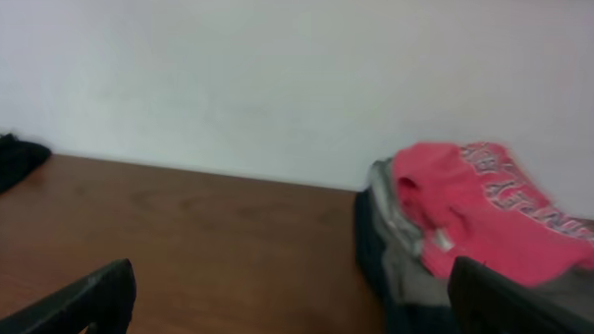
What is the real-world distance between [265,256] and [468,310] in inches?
15.96

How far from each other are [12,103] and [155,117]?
0.30 metres

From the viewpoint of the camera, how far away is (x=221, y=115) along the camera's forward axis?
573 millimetres

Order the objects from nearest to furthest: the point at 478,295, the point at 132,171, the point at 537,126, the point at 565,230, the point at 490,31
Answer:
the point at 478,295
the point at 565,230
the point at 490,31
the point at 537,126
the point at 132,171

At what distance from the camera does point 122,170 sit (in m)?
0.63

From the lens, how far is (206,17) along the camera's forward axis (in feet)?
1.61

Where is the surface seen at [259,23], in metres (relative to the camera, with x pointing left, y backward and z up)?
(0.057, -0.485, 0.220)

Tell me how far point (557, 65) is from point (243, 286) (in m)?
0.55

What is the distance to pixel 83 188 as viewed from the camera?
569 mm

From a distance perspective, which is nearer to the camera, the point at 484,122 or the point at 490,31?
the point at 490,31

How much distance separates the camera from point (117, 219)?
0.51 metres

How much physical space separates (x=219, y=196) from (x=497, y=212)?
16.85 inches

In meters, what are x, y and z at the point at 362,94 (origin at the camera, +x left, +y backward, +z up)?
(-0.107, -0.524, 0.118)

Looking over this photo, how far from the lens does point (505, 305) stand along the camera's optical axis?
0.07 metres

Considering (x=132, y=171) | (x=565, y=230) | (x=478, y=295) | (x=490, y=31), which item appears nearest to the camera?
(x=478, y=295)

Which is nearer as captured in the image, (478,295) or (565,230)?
(478,295)

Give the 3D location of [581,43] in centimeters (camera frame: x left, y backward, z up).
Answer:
(-39.6, -44.9, 17.1)

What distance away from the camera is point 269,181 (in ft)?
2.08

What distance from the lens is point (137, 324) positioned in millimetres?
366

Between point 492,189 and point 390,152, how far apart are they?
19.4 cm

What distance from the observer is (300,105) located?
0.55 metres

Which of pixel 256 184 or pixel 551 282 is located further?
pixel 256 184

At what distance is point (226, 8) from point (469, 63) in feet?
1.23
